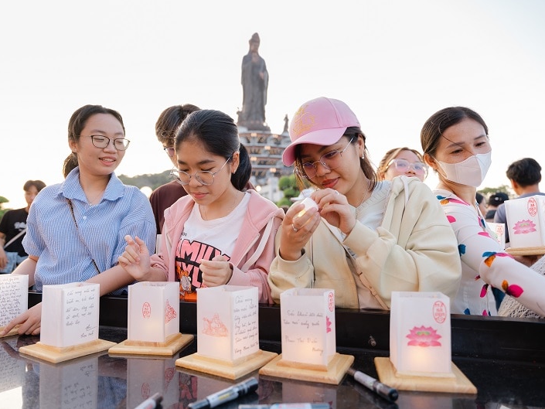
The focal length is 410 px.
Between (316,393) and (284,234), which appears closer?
(316,393)

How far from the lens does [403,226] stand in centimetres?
123

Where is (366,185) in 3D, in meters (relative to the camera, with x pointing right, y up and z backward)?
(0.31, 0.06, -1.39)

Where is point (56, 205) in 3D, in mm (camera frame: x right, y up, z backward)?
(-855, -3, -1613)

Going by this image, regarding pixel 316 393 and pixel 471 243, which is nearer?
pixel 316 393

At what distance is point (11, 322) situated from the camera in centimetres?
121

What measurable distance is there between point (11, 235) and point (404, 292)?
14.8 feet

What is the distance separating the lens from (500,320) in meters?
0.94

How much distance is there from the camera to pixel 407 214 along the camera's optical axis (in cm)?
123

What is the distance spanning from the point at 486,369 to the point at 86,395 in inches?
31.7

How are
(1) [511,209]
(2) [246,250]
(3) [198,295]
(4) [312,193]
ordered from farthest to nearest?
(1) [511,209] > (2) [246,250] > (4) [312,193] > (3) [198,295]

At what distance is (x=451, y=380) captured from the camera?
30.6 inches

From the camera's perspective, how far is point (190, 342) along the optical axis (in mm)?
1093

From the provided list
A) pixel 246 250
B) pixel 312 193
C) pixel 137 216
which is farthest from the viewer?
pixel 137 216

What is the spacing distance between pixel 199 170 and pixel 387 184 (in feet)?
2.04

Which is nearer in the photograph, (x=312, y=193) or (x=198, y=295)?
(x=198, y=295)

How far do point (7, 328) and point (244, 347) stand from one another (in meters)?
0.76

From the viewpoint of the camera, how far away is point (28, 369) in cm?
93

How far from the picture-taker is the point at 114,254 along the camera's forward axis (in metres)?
1.57

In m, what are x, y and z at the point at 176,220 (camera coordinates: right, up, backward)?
(-0.37, -0.06, -1.60)

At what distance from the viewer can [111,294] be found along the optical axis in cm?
145

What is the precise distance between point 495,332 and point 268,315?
537 millimetres

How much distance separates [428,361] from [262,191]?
527 inches
